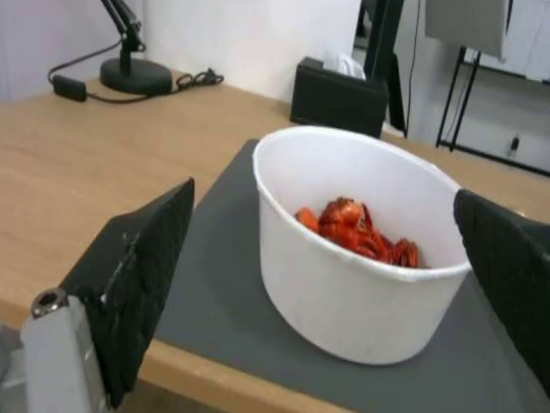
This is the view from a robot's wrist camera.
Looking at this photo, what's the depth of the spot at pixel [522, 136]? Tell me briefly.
The distance between the lens and the spot at pixel [522, 136] is 2.662 m.

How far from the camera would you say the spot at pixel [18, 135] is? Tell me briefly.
The spot at pixel [18, 135] has a depth from the camera of 0.506 m.

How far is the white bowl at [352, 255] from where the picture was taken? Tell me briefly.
The white bowl at [352, 255] has a depth from the camera of 0.241 m.

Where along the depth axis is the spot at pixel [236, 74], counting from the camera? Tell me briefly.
The spot at pixel [236, 74] is at a depth of 0.864 m.

